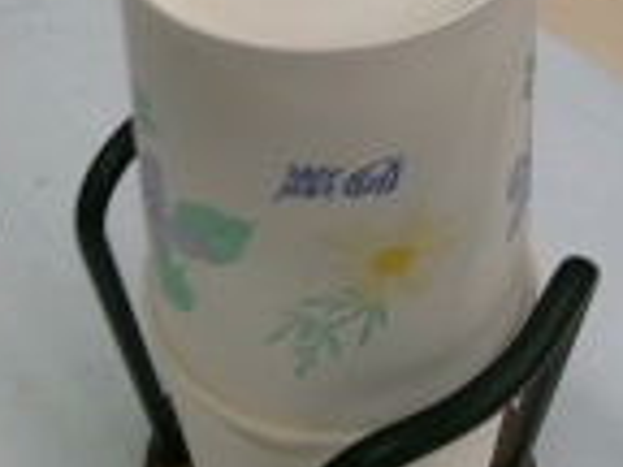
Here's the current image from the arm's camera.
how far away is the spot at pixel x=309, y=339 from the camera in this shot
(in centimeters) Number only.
14.1
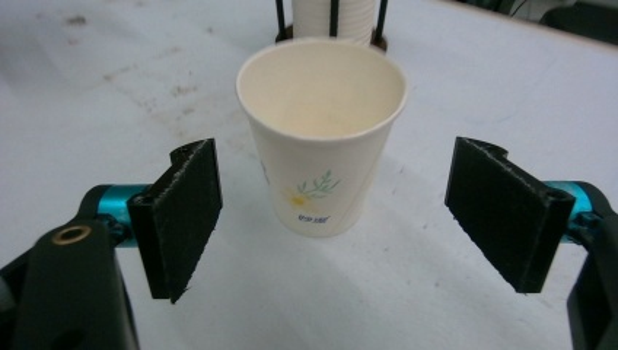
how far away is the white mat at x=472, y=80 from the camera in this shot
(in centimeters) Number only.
27.5
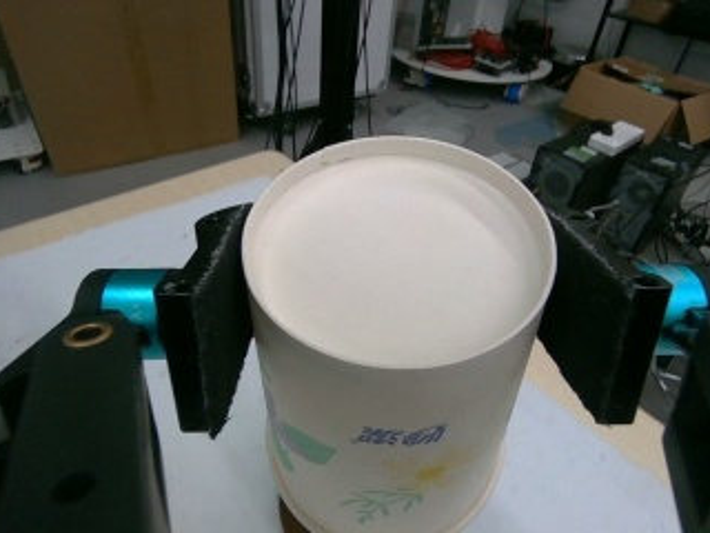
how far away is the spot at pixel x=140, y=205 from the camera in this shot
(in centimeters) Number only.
61.6
